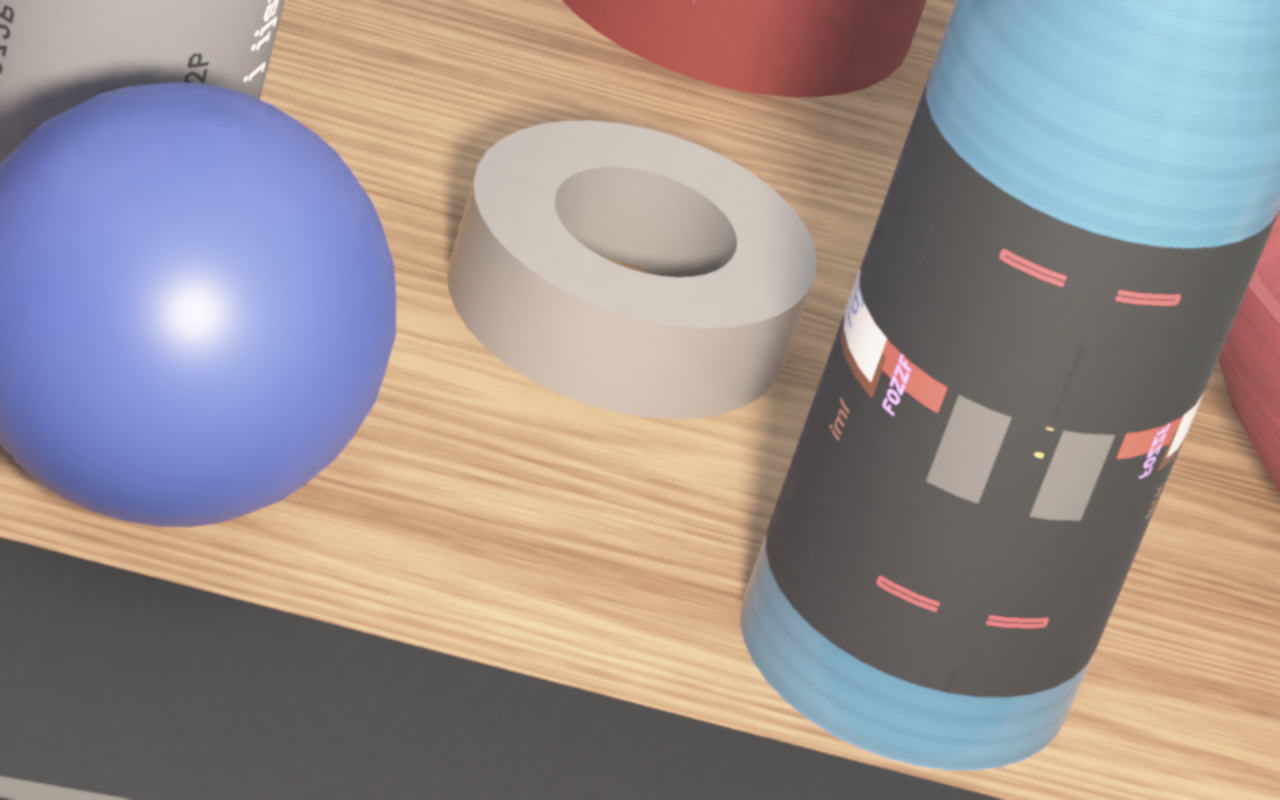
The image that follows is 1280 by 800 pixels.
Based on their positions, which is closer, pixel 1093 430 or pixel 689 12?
pixel 1093 430

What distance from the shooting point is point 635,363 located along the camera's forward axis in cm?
71.7

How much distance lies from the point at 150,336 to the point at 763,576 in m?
0.110

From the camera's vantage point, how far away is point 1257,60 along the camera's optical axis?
1.983ft

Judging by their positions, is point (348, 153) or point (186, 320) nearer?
point (186, 320)

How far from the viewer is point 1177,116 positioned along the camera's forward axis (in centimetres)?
60.2

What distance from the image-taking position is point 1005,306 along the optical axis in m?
0.622

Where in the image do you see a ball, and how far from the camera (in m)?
(186, 304), 0.622 m

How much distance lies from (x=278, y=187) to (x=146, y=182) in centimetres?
1.9

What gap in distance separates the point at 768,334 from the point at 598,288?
0.100 ft

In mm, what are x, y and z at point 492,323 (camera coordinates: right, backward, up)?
(-25, -725, 13)

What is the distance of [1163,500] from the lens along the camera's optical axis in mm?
745

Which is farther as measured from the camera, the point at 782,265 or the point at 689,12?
the point at 689,12

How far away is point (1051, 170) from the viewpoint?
60.9 centimetres

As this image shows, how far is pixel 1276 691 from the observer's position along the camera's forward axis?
70.8 centimetres

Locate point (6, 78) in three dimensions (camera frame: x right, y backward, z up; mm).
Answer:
(-99, -682, 50)

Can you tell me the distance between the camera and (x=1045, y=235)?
614 millimetres

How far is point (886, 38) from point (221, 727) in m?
0.251
